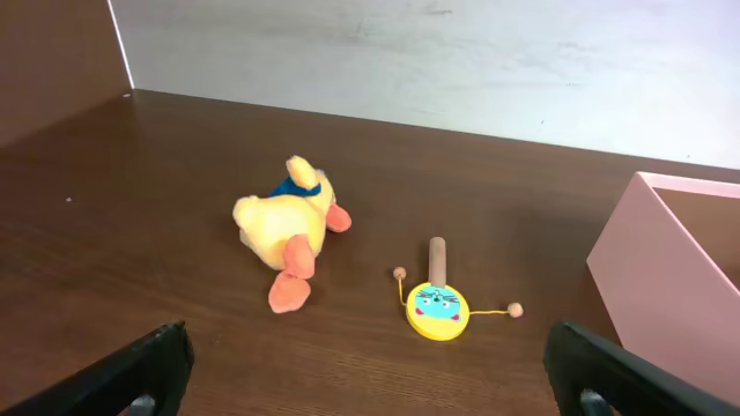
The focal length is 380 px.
Looking down the gripper's axis, the fingertips are behind the toy seen at (283, 220) by 199 mm.
Measured sideways from the fingers, the position of the toy seen at (283, 220) is 71 mm left.
